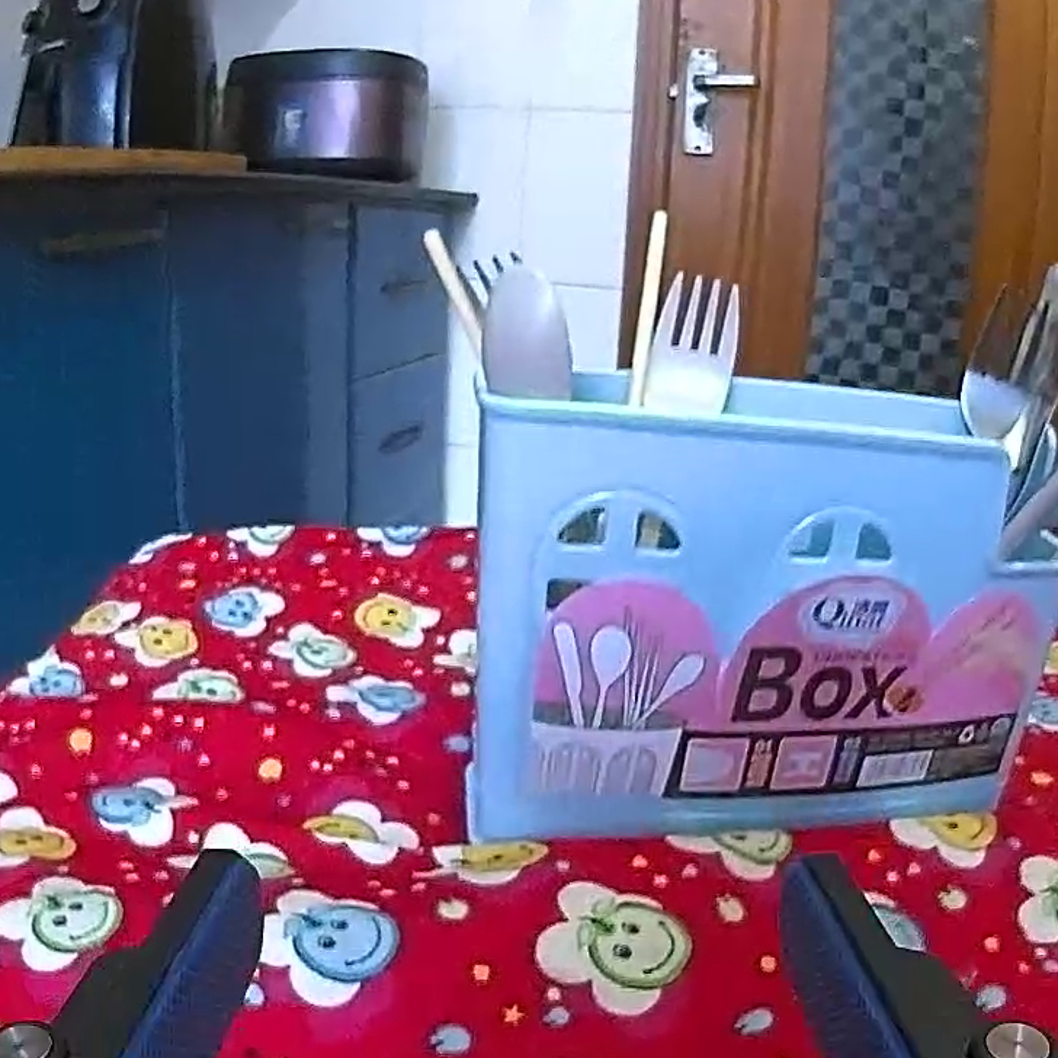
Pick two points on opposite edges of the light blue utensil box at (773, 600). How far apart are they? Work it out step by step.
True size ≈ 14.0 cm
Edges: (766, 825), (781, 382)
Apparent size = √((781 - 766)² + (825 - 382)²) = 443 px
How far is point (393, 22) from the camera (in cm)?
125.8
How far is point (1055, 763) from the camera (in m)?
0.324
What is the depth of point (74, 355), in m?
0.618
